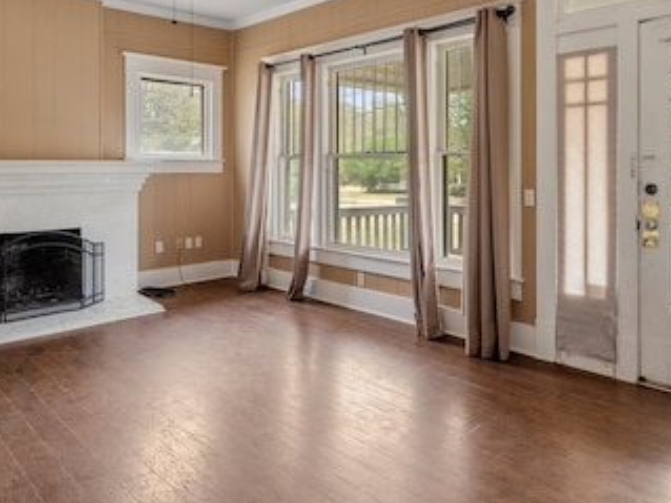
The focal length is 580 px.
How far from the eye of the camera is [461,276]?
4.54m

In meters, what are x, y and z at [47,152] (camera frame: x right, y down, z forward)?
(-2.56, -0.89, 5.04)

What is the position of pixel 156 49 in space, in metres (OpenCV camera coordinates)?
(-1.90, -2.15, 5.89)

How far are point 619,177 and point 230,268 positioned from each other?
14.5 ft

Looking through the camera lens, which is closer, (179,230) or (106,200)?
(106,200)

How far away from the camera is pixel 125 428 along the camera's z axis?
3.07 m

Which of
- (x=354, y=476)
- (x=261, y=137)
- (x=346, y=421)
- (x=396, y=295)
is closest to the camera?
(x=354, y=476)

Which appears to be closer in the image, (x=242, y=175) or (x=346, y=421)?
(x=346, y=421)

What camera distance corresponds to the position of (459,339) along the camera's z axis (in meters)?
4.56

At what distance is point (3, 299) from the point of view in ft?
15.7

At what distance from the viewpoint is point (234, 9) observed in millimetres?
5900

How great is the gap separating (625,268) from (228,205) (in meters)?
4.34

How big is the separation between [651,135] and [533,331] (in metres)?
1.51

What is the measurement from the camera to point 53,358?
4110 mm

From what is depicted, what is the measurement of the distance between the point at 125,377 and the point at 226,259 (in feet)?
10.1

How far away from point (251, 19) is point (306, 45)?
3.41 feet

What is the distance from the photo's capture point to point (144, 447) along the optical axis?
9.42 feet

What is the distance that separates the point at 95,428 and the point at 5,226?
99.8 inches

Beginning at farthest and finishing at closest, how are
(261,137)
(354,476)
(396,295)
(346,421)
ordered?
(261,137) > (396,295) > (346,421) > (354,476)

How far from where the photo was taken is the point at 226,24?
6352 mm

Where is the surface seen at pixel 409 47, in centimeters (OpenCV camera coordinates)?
(59, -165, 451)

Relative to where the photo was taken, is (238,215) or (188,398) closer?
(188,398)

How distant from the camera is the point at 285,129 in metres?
6.17
